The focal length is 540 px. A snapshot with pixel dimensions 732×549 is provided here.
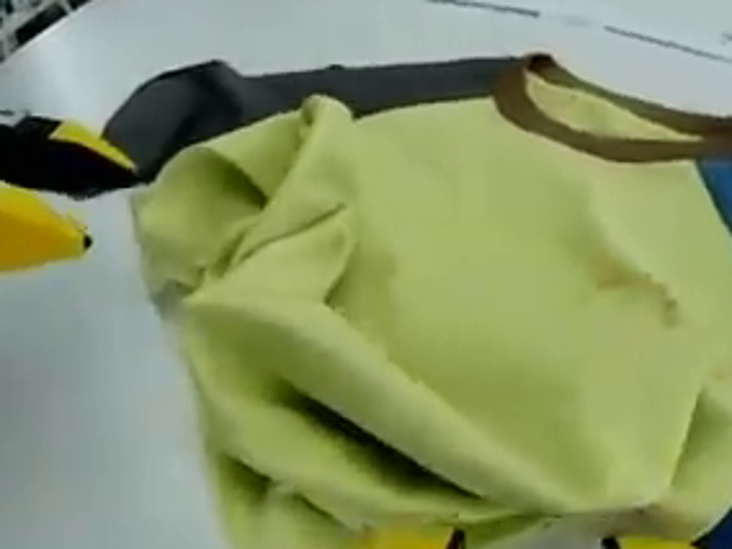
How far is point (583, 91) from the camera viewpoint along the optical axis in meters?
0.26

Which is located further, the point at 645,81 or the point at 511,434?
the point at 645,81

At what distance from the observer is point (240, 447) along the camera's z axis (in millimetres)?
132

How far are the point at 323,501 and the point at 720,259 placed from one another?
0.490ft

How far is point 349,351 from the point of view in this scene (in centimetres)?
12.4

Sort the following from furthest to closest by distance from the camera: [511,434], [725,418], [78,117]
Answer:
1. [78,117]
2. [511,434]
3. [725,418]

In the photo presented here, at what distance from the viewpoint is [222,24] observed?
1.817ft

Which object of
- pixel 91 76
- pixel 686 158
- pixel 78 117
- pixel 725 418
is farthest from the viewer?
pixel 91 76

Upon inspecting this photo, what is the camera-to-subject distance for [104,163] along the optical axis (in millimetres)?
211

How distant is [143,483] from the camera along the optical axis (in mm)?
170

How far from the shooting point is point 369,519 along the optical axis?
0.13 metres

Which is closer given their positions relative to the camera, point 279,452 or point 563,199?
point 279,452

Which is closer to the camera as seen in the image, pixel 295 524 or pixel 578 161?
pixel 295 524

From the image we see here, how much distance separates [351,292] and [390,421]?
3.13 inches

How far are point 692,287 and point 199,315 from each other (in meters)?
0.15

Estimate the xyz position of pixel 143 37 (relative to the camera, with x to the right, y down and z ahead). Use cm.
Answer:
(-32.4, -31.1, 65.5)

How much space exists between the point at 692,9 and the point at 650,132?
0.20 metres

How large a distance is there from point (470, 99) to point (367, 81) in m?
0.08

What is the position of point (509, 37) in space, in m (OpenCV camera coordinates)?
(0.089, -0.162, 0.336)

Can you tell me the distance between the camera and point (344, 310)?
190mm

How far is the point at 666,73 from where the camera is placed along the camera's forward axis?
26.0 centimetres

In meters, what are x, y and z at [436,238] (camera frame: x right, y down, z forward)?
(0.026, -0.013, 0.203)

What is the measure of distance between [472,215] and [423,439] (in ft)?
0.36
